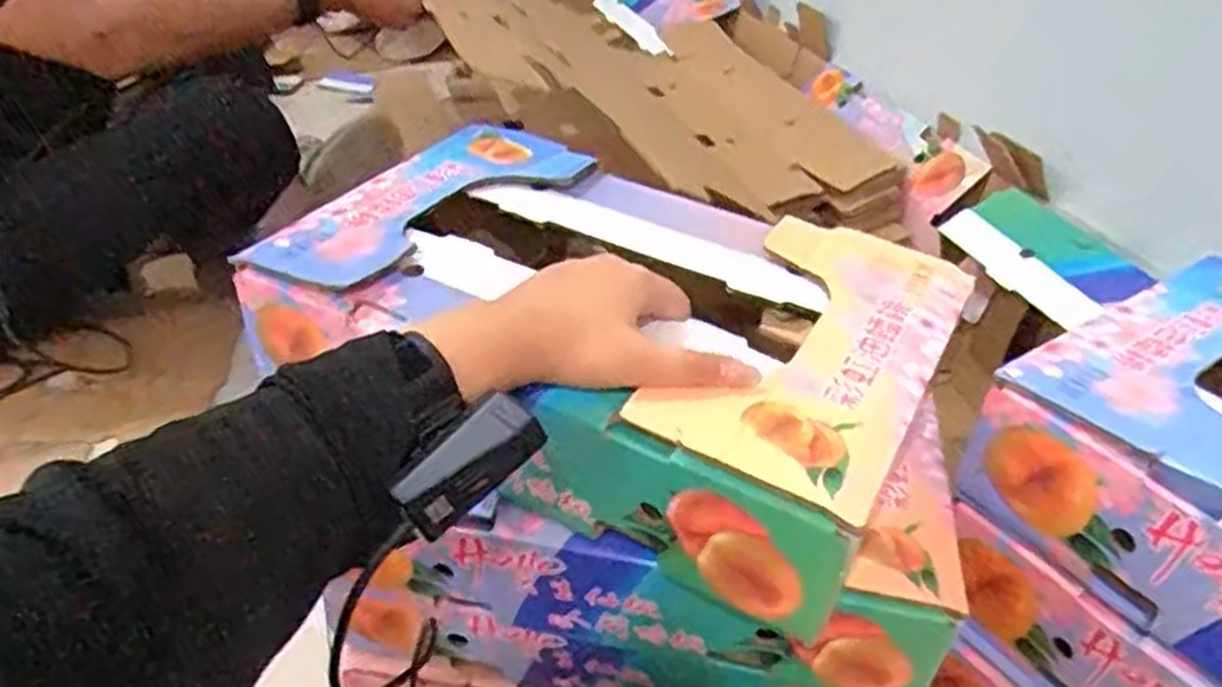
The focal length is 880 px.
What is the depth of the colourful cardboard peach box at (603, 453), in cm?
58.6
